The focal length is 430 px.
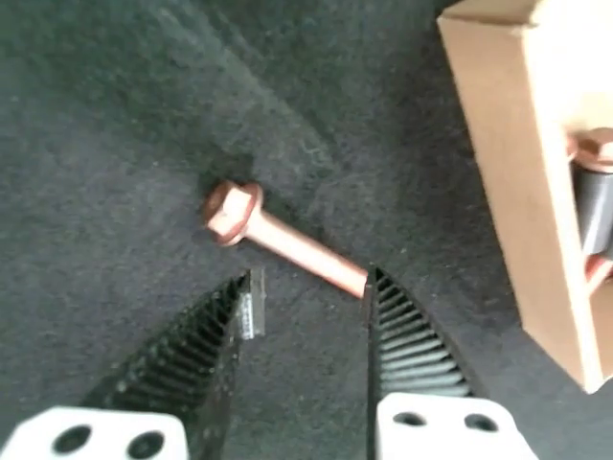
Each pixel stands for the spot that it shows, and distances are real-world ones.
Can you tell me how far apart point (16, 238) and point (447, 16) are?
0.459 feet

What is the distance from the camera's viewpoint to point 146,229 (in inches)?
5.30

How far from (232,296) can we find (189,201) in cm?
3.4

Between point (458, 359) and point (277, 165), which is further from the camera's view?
point (277, 165)

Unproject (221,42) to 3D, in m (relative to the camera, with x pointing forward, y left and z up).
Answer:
(0.119, 0.020, 0.049)

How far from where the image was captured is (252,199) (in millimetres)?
132

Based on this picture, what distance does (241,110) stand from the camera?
4.96 inches

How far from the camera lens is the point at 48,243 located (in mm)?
131

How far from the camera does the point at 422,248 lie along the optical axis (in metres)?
0.155

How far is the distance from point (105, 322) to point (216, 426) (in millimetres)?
69

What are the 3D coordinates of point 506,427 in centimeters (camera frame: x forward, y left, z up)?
(7.5, -3.6, -3.5)

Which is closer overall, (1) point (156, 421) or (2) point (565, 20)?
(1) point (156, 421)

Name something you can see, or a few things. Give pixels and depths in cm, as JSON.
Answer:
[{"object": "bolt", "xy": [273, 239], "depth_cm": 13.9}]

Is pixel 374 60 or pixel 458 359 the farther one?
pixel 374 60

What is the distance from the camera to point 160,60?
0.118 m

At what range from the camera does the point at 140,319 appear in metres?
0.146

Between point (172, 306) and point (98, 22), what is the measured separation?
8.7 cm

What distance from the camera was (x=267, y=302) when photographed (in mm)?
154
